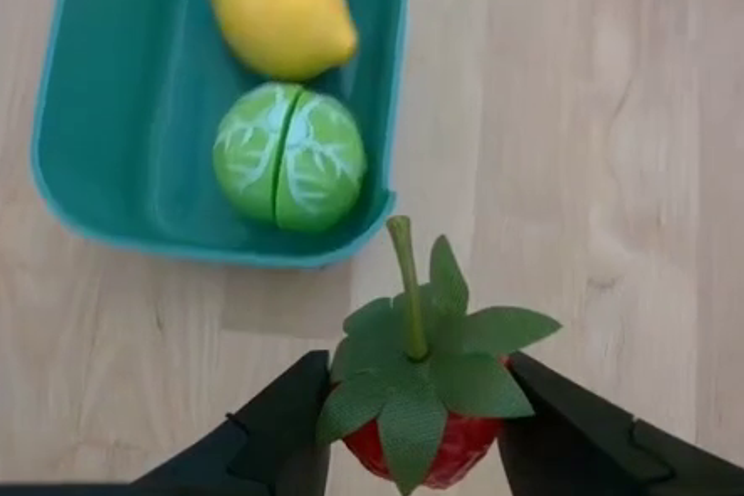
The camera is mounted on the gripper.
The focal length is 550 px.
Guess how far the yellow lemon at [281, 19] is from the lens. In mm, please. 183 millimetres, roughly.
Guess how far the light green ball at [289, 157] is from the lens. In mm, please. 173 millimetres, roughly.
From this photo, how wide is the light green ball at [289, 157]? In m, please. I'd estimate 0.050 metres.
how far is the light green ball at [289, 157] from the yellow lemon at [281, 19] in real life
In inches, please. Approximately 2.0 inches.
